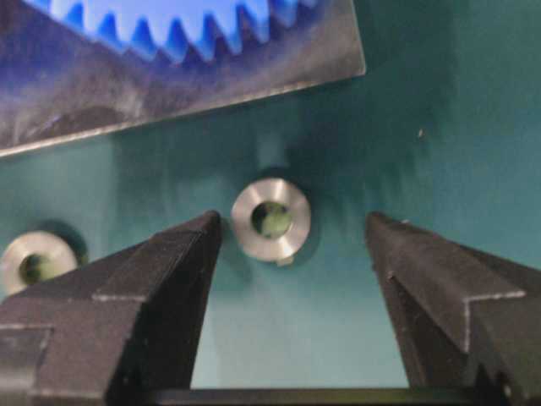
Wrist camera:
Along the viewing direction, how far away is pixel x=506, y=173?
16.3 cm
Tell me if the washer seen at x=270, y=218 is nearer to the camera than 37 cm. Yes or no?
yes
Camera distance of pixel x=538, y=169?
16.3 cm
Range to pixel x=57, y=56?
13.8 cm
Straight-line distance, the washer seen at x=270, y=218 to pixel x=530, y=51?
9.0 cm
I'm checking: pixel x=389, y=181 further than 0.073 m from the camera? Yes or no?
yes
